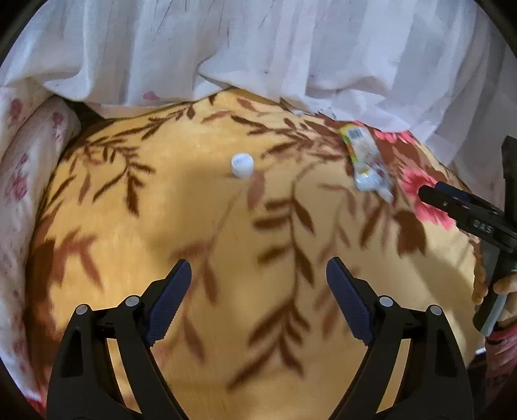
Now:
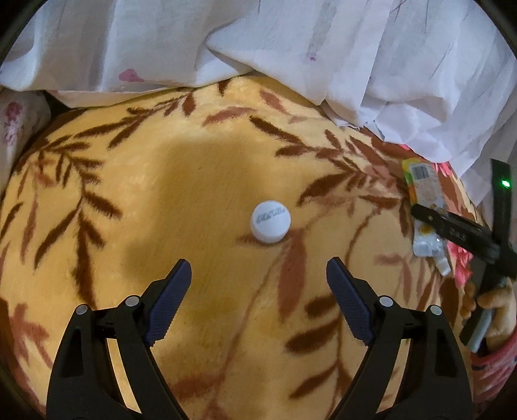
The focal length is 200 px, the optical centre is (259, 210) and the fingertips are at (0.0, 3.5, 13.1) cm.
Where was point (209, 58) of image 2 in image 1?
[201, 81]
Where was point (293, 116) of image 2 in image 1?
[260, 112]
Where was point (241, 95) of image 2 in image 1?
[224, 103]
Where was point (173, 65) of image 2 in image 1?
[178, 87]
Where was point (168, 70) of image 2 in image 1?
[175, 91]
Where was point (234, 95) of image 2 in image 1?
[220, 104]
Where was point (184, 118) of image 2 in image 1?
[189, 120]
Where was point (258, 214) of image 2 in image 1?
[234, 160]
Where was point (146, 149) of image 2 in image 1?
[166, 139]
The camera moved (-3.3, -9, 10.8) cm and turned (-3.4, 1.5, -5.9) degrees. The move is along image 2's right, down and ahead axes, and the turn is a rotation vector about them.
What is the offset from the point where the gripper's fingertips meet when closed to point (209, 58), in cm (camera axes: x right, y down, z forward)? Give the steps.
In image 1: (201, 81)
Lens distortion: too large to triangulate
Depth ≈ 20.5 cm
Right of the camera ≈ -6.9 cm
Down from the camera ≈ -20.5 cm
From the fingertips = (right, down, depth) - fingertips = (-6.9, -20.5, 20.5) - (0.0, 3.5, 13.1) = (-6.9, -24.0, 7.4) cm
Would the fingertips close on that exact spot? no
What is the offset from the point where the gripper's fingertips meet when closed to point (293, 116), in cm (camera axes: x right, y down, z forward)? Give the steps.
In image 1: (260, 112)
Lens distortion: too large to triangulate
Depth ≈ 25.2 cm
Right of the camera ≈ 4.7 cm
Down from the camera ≈ -12.9 cm
From the fingertips = (right, down, depth) - fingertips = (4.7, -12.9, 25.2) - (0.0, 3.5, 13.1) = (4.7, -16.4, 12.1) cm
Would the fingertips close on that exact spot? no
